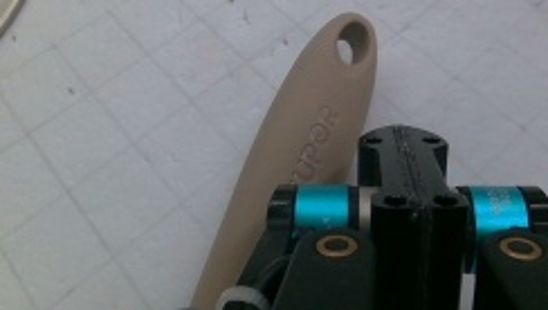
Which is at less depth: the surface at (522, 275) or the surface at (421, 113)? Comparing the surface at (522, 275) and the surface at (421, 113), the smaller distance from the camera belongs to the surface at (522, 275).
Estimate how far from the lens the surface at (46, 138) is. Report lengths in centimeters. The camera is separated from the surface at (46, 138) by 14.5 cm.
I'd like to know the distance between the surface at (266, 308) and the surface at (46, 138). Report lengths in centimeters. The vector from the surface at (266, 308) to the surface at (46, 138) has a length of 10.5 cm.
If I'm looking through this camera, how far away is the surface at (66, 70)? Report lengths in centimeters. The depth of the surface at (66, 70) is 15.6 cm.
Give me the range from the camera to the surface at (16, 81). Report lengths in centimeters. The surface at (16, 81) is at a depth of 15.6 cm.
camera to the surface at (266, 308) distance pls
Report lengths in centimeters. The surface at (266, 308) has a depth from the camera of 6.3 cm.
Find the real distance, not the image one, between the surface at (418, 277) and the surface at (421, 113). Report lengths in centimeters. A string stretched from the surface at (418, 277) to the surface at (421, 113) would measure 6.9 cm.
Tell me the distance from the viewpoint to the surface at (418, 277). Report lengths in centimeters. The surface at (418, 277) has a depth from the camera of 7.0 cm.
